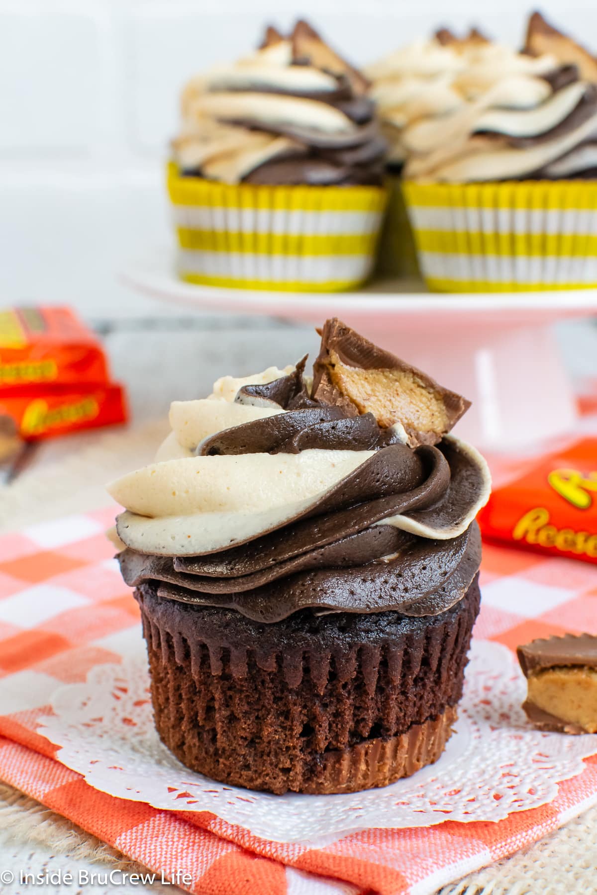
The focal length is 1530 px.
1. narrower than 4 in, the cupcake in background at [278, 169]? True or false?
True
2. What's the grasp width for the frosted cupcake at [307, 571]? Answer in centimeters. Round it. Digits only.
7
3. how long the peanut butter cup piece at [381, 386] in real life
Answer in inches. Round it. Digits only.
1
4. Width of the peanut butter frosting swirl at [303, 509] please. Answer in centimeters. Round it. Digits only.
7
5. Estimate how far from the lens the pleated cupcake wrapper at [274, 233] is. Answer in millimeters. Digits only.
483
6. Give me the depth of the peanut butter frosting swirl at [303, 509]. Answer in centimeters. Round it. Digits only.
28
